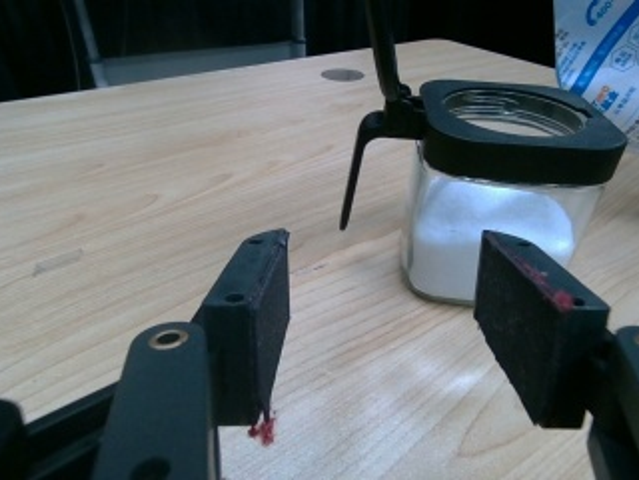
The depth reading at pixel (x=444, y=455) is 5.6 inches.
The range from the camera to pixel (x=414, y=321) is 7.5 inches.
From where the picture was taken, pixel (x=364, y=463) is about 5.5 inches away.
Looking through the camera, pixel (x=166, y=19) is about 59.3 inches away.
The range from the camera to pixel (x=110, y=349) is 7.1 inches.
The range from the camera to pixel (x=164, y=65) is 60.5 inches.
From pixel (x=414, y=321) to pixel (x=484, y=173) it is 2.9 inches.
